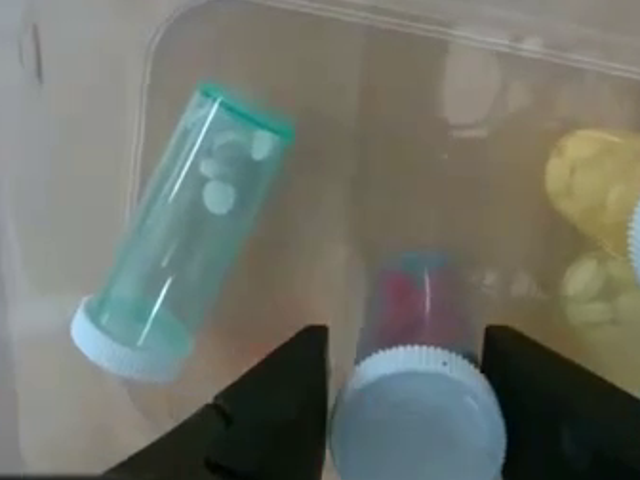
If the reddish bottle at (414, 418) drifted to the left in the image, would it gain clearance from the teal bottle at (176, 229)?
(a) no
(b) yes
a

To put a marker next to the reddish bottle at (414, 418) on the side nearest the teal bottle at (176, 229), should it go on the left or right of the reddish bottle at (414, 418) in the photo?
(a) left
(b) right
a

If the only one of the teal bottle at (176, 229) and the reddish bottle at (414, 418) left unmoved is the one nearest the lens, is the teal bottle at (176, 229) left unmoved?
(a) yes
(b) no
b

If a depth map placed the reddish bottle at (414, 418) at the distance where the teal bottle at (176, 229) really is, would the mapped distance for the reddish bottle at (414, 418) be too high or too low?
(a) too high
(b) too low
a

